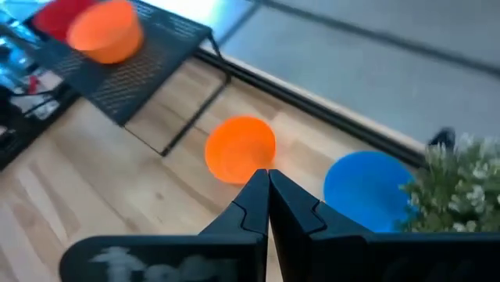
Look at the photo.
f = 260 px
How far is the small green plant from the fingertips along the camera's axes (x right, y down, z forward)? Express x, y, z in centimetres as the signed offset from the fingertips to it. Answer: 18.0, 3.0, 12.4
